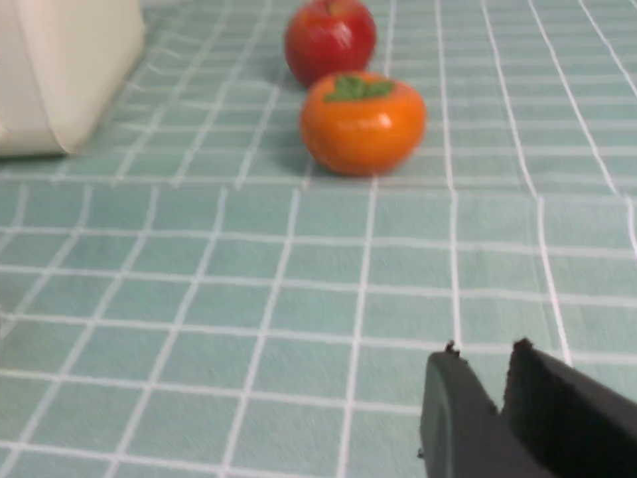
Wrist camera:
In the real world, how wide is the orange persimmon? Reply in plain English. About 82 mm across.
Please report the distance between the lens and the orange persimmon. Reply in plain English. I'd say 383 mm.
